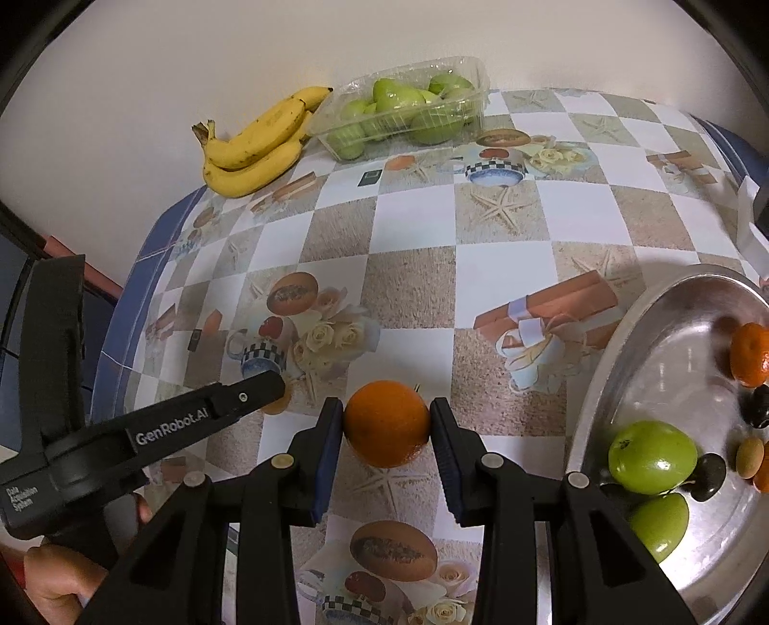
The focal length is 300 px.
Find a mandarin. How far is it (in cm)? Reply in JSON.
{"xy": [385, 421], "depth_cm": 10.5}
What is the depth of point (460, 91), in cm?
21.7
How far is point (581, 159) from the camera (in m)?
0.177
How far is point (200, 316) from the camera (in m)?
0.275
